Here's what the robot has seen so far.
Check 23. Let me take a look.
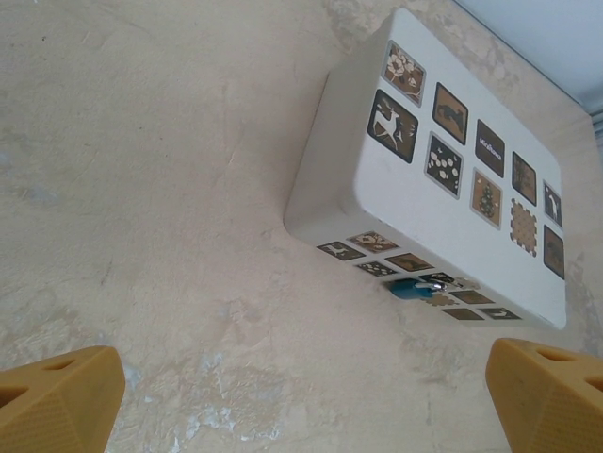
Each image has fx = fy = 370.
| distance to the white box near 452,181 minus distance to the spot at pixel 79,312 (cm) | 6.6 |
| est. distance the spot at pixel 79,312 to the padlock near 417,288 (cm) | 23.1 |
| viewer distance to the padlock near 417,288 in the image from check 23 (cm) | 29.0 |
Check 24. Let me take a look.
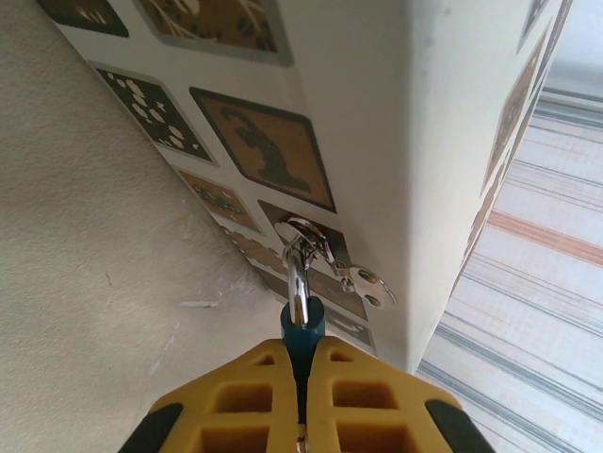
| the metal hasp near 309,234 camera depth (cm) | 9.1 |
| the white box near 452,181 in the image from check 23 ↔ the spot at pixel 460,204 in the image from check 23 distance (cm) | 1.8 |
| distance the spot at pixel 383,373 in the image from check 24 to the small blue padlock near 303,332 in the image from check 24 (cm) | 2.1 |
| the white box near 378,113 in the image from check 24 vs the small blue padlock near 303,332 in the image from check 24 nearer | white box |
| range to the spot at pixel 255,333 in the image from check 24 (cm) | 22.4 |
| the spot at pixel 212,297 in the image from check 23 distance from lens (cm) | 23.4 |
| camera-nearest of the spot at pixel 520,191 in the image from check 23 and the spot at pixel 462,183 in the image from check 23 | spot at pixel 462,183 in the image from check 23 |
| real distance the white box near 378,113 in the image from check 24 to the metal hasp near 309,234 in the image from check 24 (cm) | 4.7 |
